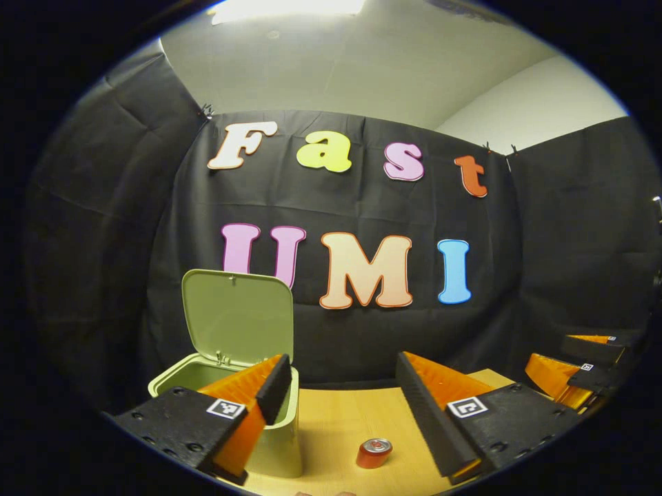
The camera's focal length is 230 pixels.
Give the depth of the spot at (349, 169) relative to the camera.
78.0 centimeters

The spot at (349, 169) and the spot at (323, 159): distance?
11.3 centimeters

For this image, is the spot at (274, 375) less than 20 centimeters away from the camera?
Yes

